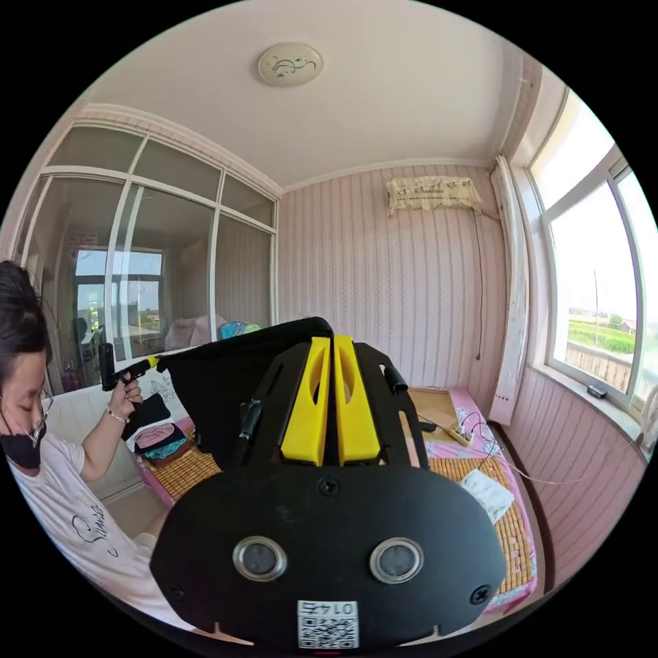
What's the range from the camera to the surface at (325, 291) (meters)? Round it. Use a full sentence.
In this image, the depth of the surface at (325, 291) is roughly 2.18 m.

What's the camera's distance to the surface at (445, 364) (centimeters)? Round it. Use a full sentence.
Measured from the camera, the surface at (445, 364) is 181 cm away.

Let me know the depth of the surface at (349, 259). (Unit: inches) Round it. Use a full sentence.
The surface at (349, 259) is at a depth of 80 in.

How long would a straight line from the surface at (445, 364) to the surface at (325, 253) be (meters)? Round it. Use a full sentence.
Going straight from the surface at (445, 364) to the surface at (325, 253) covers 1.81 m.

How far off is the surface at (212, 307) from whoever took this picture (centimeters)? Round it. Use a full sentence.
The distance from the camera to the surface at (212, 307) is 165 cm.

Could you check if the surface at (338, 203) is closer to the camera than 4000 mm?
yes

